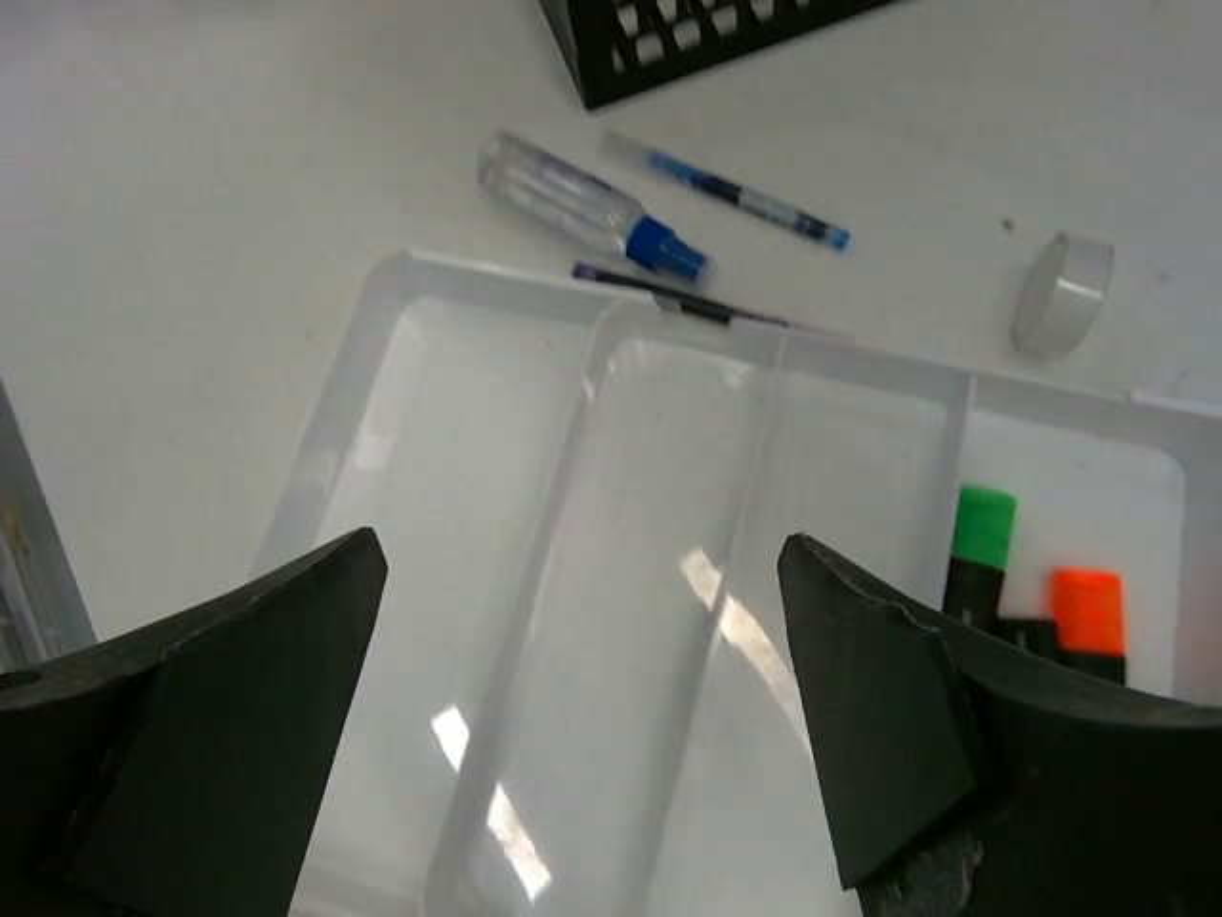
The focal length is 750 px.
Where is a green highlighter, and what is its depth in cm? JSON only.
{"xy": [986, 511], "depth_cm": 30.6}
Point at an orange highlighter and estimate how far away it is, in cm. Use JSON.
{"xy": [1083, 597], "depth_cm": 29.4}
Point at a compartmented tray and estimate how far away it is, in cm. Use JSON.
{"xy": [583, 469], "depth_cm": 34.7}
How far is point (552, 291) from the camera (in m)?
0.35
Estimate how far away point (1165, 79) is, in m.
0.38
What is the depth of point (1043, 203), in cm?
37.0
